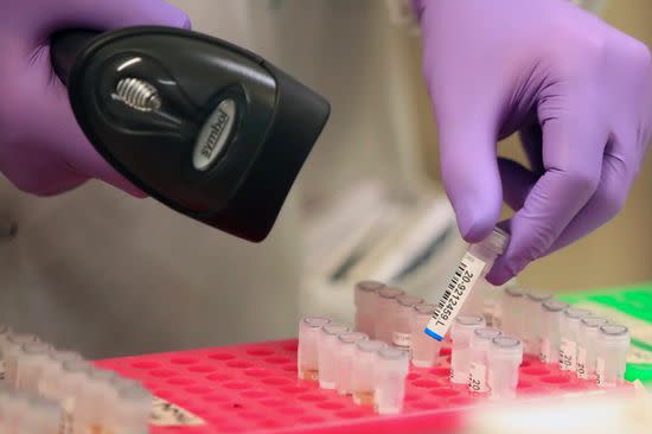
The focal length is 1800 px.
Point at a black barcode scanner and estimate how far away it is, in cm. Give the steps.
Position in the image: (191, 121)
Edge pixels: (51, 45), (295, 176)
Size in pixels = √((295 − 51)² + (176 − 45)²) = 277 px
Real size ≈ 8.9 cm
Depth = focal length × real size ÷ size in pixels = 1800 × 8.9 ÷ 277 = 57.8 cm
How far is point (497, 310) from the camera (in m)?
0.67
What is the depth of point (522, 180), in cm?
67.7
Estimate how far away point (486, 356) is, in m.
0.60
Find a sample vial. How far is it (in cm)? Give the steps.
Position in the image: (466, 280)
Edge pixels: (429, 334), (500, 229)
Size in pixels = √((500 − 429)² + (334 − 229)²) = 127 px
Real size ≈ 4.4 cm
Depth = focal length × real size ÷ size in pixels = 1800 × 4.4 ÷ 127 = 62.4 cm
